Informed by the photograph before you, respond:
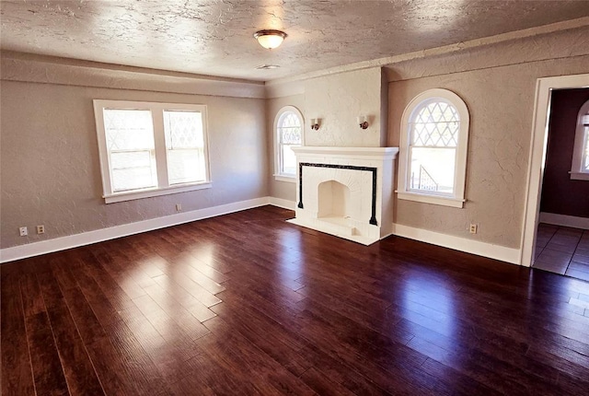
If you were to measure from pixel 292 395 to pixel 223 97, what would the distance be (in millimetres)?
5345

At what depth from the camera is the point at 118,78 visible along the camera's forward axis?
4.70 metres

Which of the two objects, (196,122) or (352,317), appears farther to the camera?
(196,122)

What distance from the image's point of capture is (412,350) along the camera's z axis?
2.34 m

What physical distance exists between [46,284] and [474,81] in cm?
540

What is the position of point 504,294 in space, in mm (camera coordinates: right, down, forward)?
(2024, 926, 3096)

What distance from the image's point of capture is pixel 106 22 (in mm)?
2809

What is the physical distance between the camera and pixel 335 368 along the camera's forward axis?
217 centimetres

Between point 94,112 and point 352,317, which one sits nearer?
point 352,317

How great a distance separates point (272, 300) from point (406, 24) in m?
2.87

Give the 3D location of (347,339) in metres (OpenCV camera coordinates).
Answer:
(0.41, 1.09, 2.47)

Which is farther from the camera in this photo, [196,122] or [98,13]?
[196,122]

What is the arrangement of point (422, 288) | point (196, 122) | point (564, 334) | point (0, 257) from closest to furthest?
point (564, 334) → point (422, 288) → point (0, 257) → point (196, 122)

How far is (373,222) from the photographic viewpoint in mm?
4727

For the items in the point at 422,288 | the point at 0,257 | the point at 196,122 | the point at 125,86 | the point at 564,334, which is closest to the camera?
the point at 564,334

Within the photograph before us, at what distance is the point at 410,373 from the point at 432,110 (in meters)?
3.46

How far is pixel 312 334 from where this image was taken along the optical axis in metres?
2.54

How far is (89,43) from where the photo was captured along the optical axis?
3.46 metres

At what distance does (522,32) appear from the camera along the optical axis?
10.5 feet

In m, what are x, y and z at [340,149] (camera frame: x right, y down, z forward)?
(0.71, -0.74, 4.91)

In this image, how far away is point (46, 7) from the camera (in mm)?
2463

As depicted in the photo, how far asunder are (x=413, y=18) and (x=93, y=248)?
192 inches

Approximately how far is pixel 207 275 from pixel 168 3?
263 centimetres
